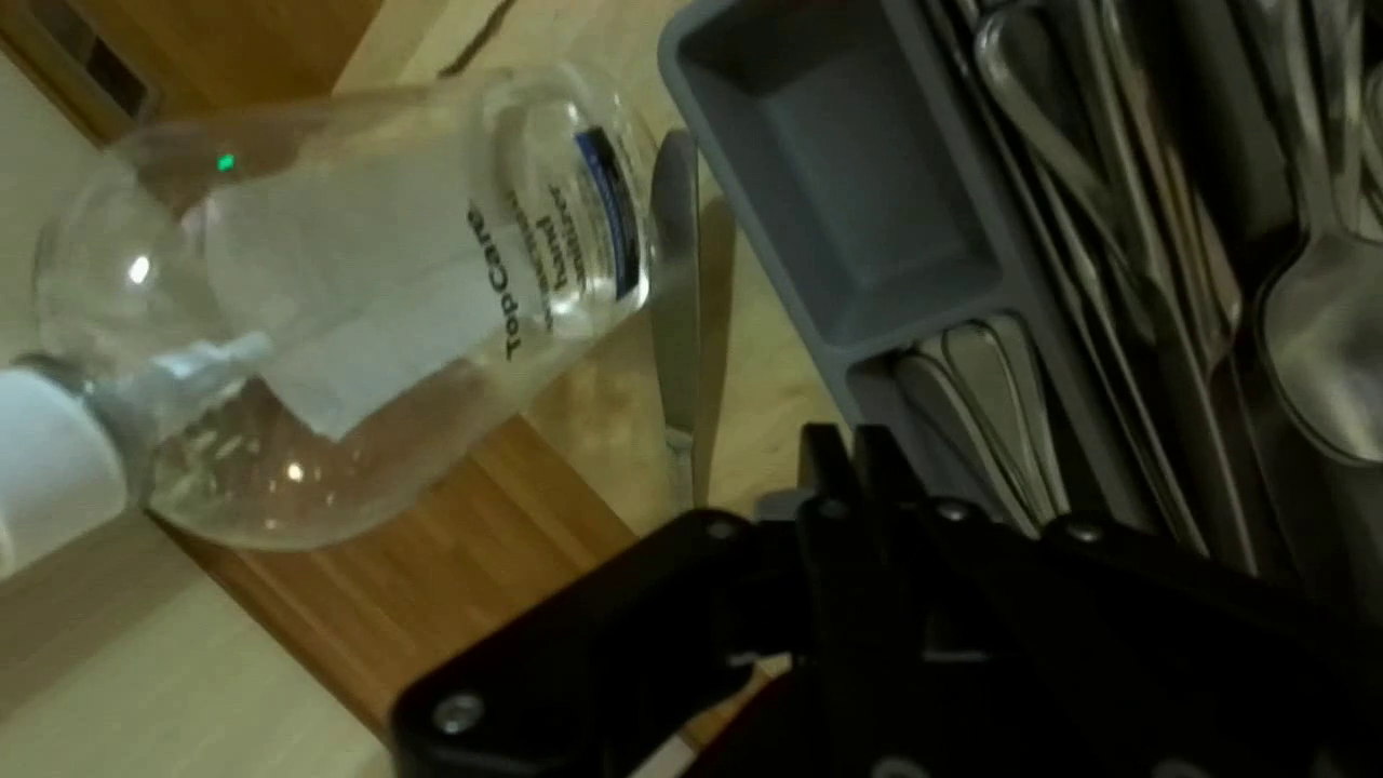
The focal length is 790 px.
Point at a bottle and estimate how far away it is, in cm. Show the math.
Location: (388, 259)
Edge pixels: (323, 98), (393, 514)
Size in pixels = sqrt((393 - 323)^2 + (514 - 98)^2) = 422 px
Physical size ≈ 10.1 cm
Depth = focal length * physical size / size in pixels = 790 * 10.1 / 422 = 18.9 cm
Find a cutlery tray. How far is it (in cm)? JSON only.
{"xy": [882, 185], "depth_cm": 27.2}
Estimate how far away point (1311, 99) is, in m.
0.209
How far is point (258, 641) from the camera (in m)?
2.075
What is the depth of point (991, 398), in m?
0.277
